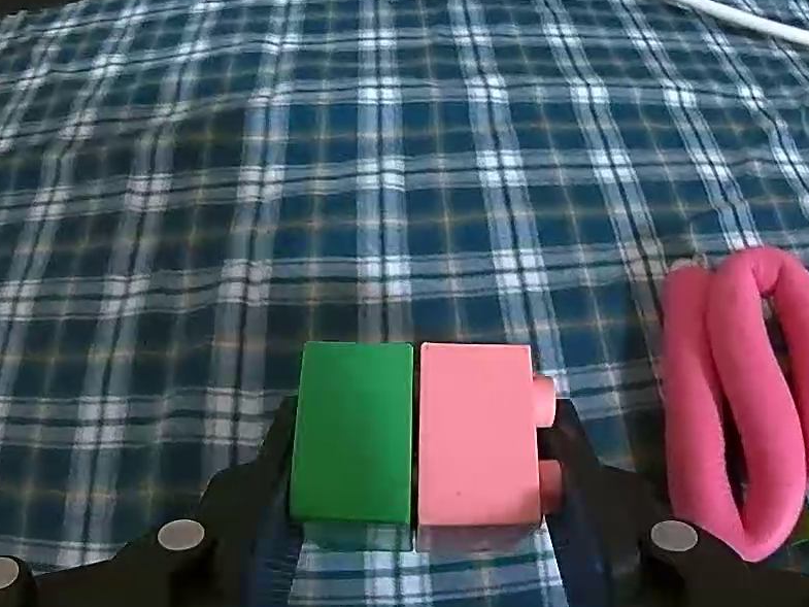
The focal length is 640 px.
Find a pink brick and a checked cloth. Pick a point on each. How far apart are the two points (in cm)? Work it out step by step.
Pink brick: at (479, 437), depth: about 9.9 cm
Checked cloth: at (10, 272), depth: about 17.1 cm
Difference across the image: about 14.2 cm
Depth difference = 17.1 - 9.9 = 7.2 cm
Straight-line distance = sqrt(difference across the image^2 + depth difference^2) = sqrt(14.2^2 + 7.2^2) = 15.9 cm
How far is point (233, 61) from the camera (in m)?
0.234
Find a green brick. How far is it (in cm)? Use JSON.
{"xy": [350, 437], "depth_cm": 9.8}
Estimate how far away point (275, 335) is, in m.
0.163
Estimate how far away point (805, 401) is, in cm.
12.7
